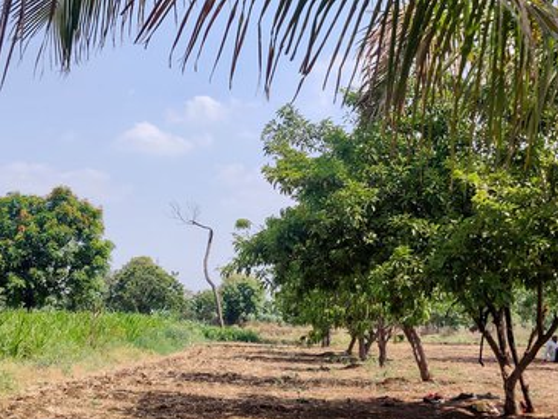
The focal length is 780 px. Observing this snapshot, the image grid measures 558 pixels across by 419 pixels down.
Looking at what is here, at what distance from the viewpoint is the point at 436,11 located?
4.86 m

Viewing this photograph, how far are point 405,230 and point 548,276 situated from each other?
3.23 m

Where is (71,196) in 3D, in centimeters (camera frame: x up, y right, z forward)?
(53, -788, 2979)

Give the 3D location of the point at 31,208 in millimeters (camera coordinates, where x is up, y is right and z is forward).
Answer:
(66, -9143, 29069)

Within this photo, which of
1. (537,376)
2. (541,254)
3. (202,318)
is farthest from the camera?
(202,318)

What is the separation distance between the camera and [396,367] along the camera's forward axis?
20906 millimetres

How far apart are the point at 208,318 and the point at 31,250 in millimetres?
40067

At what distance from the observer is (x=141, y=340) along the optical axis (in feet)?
78.7

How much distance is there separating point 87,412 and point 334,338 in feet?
115

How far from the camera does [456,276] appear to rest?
8.75 meters

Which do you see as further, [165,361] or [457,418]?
[165,361]

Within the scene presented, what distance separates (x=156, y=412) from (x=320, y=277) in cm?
541

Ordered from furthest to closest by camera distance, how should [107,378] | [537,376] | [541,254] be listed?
1. [537,376]
2. [107,378]
3. [541,254]

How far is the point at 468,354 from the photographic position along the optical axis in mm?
32369

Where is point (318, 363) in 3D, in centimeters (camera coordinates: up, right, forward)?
(-455, 120, 2388)

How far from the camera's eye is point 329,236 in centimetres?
1331

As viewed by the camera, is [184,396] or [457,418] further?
[184,396]

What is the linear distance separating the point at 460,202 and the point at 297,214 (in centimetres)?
436

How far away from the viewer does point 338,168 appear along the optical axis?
13522 millimetres

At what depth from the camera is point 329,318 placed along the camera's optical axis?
19165mm

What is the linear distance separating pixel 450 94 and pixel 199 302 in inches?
2424

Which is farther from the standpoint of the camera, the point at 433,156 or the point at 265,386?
the point at 265,386

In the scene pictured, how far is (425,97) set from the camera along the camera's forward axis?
4937mm
